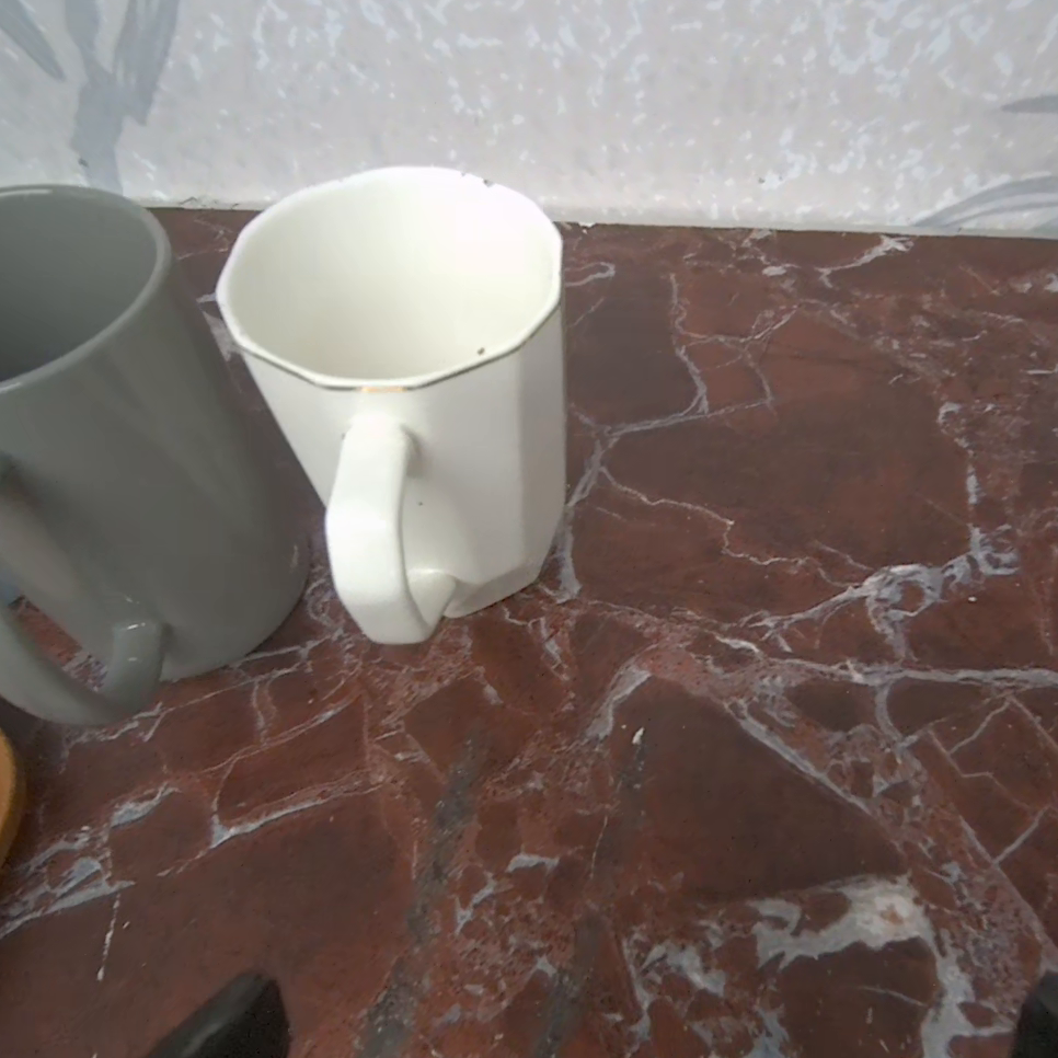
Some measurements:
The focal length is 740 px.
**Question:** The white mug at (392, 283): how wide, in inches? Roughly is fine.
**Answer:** 3 inches

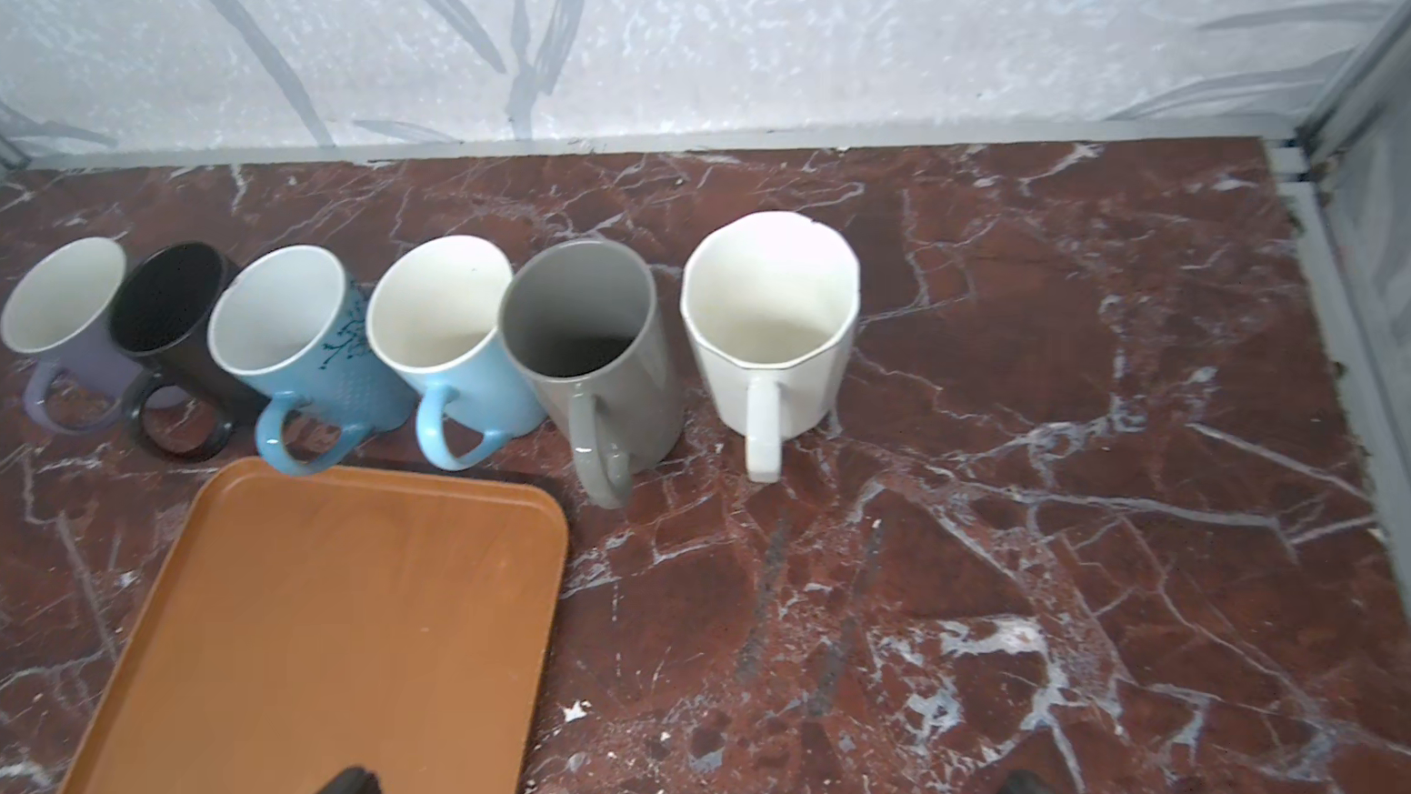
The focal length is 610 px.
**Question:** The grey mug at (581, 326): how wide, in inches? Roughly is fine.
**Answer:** 3 inches

